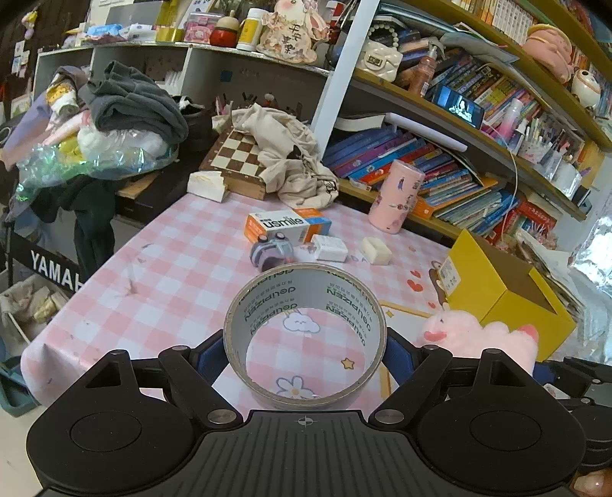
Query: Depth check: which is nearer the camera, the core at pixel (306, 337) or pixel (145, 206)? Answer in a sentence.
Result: Depth-wise, of the core at pixel (306, 337) and pixel (145, 206), the nearer is the core at pixel (306, 337).
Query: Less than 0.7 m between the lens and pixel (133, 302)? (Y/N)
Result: Y
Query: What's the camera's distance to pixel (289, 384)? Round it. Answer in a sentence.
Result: Pixel (289, 384) sits 0.27 m from the camera.
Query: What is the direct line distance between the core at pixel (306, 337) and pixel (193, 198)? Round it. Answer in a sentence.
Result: The distance from the core at pixel (306, 337) to pixel (193, 198) is 0.35 m.
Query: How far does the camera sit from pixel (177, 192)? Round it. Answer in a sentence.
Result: In camera coordinates, pixel (177, 192) has a depth of 0.49 m.
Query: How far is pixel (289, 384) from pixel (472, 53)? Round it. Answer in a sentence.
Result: The distance separating pixel (289, 384) and pixel (472, 53) is roughly 0.86 m.
